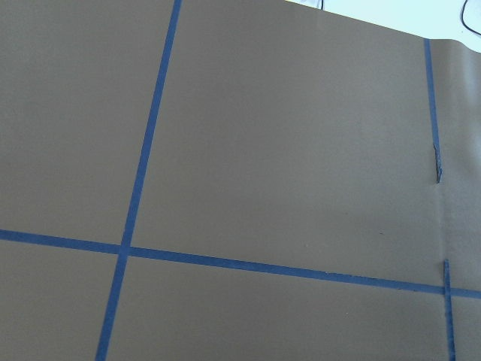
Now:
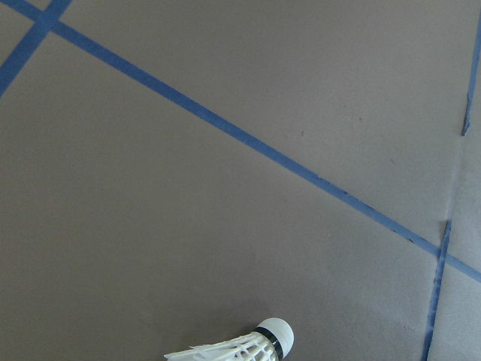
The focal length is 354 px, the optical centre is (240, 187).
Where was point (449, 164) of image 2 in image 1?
[433, 212]
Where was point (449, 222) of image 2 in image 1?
[445, 262]
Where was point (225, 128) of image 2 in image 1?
[249, 267]
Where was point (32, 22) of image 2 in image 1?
[117, 255]
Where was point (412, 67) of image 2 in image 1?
[376, 148]
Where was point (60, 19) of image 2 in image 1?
[131, 245]
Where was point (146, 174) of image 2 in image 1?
[210, 321]
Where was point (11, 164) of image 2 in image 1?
[135, 348]
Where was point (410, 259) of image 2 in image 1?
[419, 305]
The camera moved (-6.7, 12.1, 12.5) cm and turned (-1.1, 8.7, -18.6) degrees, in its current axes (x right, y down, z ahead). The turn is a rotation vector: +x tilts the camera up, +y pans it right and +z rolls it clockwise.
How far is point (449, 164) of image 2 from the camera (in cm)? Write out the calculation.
Same point in image 1: (433, 212)
Lens distortion: small
With the camera's turn undone = (433, 212) rotated by (1.1, -8.7, 18.6) degrees = (353, 252)
Shift in x = 353 − 449 = -96 px
Pixels from centre = 353 − 240 = 113 px
Depth = (focal length × move right − pixels from centre × move ahead) / shift = (354 × (-6.7) − 113 × 12.5) / (-96) = (-2371.8 − 1412.5) / (-96) = -3784.3 / (-96) = 39.4 cm
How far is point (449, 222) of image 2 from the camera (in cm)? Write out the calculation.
Same point in image 1: (445, 262)
Lens distortion: small
With the camera's turn undone = (445, 262) rotated by (1.1, -8.7, 18.6) degrees = (348, 299)
Shift in x = 348 − 449 = -101 px
Pixels from centre = 348 − 240 = 108 px
Depth = (focal length × move right − pixels from centre × move ahead) / shift = (354 × (-6.7) − 108 × 12.5) / (-101) = (-2371.8 − 1350) / (-101) = -3721.8 / (-101) = 36.8 cm
